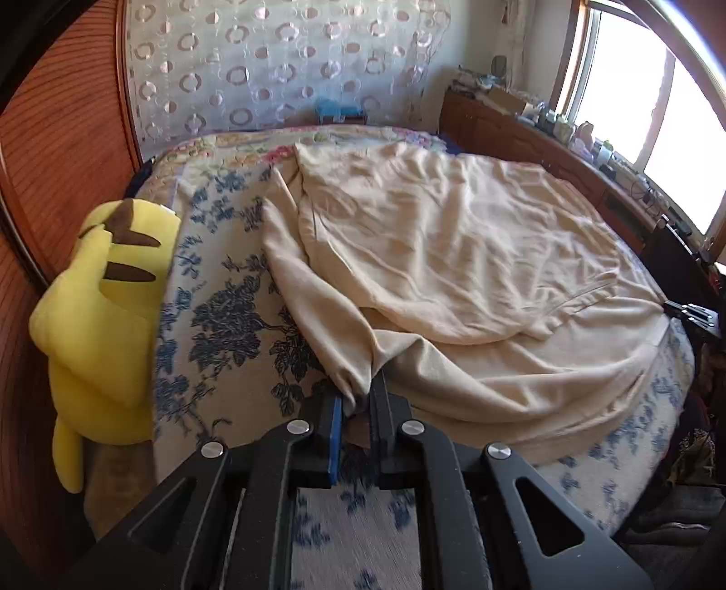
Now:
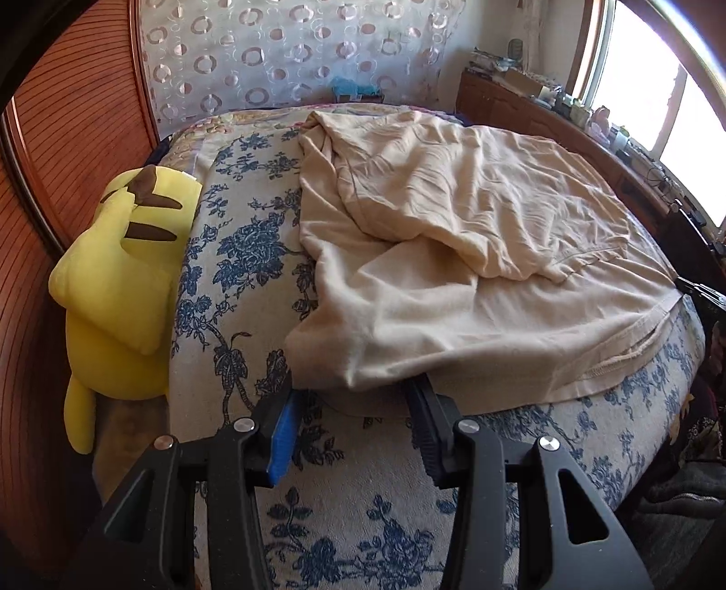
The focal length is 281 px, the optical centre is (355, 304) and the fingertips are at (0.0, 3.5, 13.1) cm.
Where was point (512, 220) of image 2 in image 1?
[497, 275]
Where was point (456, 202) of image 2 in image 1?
[433, 251]
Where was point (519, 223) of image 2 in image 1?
[504, 278]
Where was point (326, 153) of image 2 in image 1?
[294, 190]
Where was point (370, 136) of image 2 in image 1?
[345, 173]
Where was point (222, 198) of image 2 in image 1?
[195, 253]
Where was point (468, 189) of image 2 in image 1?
[449, 236]
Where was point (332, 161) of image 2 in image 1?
[298, 199]
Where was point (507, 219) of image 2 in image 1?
[490, 273]
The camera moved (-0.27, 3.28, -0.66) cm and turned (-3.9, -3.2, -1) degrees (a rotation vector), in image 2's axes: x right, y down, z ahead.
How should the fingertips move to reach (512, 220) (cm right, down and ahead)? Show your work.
Same point in image 1: (497, 275)
Lens distortion: too large to triangulate
Estimated depth ≈ 18.5 cm
Right of the camera ≈ 12.1 cm
Down from the camera ≈ -6.4 cm
From the fingertips = (right, down, depth) - fingertips = (12.1, -6.4, 18.5) - (0.0, 3.5, 13.1) = (12.1, -9.9, 5.4) cm
Would the fingertips close on that exact spot? no
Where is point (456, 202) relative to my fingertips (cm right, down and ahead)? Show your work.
Same point in image 1: (433, 251)
Lens distortion: too large to triangulate
Estimated depth ≈ 19.3 cm
Right of the camera ≈ 7.6 cm
Down from the camera ≈ -7.7 cm
From the fingertips = (right, down, depth) - fingertips = (7.6, -7.7, 19.3) - (0.0, 3.5, 13.1) = (7.6, -11.2, 6.2) cm
Would the fingertips close on that exact spot? no
